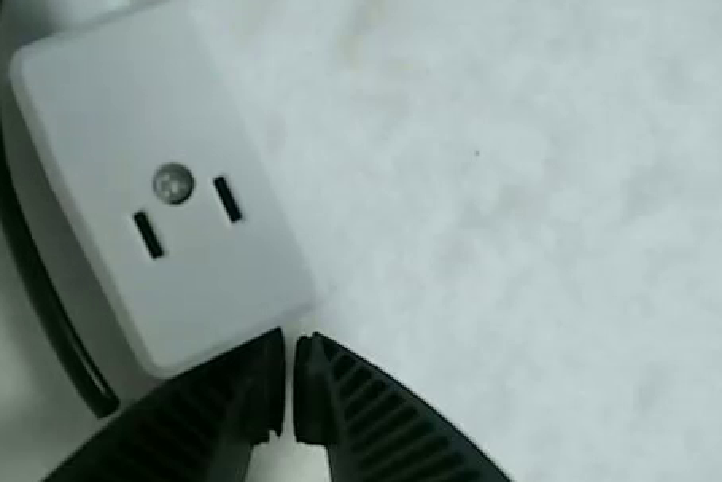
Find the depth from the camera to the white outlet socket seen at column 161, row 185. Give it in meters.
0.11 meters
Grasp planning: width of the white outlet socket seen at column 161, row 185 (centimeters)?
3 centimeters
